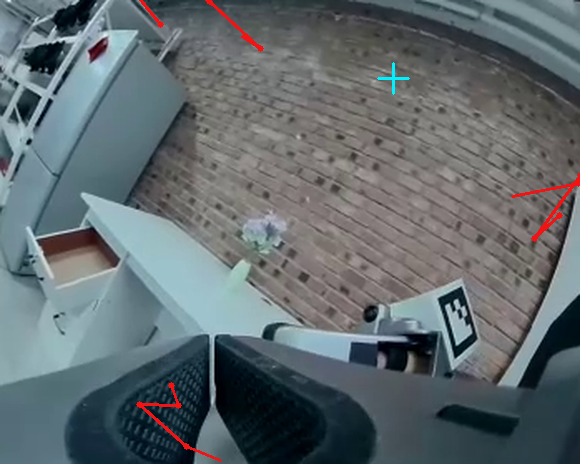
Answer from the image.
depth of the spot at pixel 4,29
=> 188.2 cm
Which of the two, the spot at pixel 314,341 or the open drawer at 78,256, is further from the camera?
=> The open drawer at 78,256
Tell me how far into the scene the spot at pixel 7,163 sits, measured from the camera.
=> 128.1 cm
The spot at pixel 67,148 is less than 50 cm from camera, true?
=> No
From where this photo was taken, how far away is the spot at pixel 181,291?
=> 67.5 cm
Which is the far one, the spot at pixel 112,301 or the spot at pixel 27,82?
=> The spot at pixel 27,82
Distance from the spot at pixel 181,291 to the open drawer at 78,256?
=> 57.1 cm
